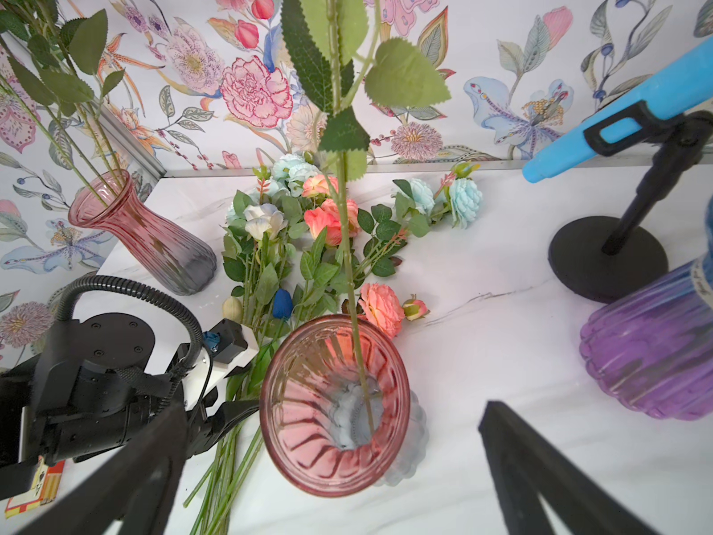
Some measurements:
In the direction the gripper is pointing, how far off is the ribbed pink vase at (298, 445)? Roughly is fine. Approx. 0.06 m.
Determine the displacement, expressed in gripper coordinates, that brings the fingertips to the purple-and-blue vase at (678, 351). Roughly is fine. Shift 0.27 m to the right, 0.08 m down and 0.12 m forward.
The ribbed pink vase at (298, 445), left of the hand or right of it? Left for the ribbed pink vase at (298, 445).
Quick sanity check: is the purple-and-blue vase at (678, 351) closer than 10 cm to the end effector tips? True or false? False.
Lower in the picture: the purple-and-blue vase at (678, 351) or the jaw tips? The jaw tips are lower in the picture.
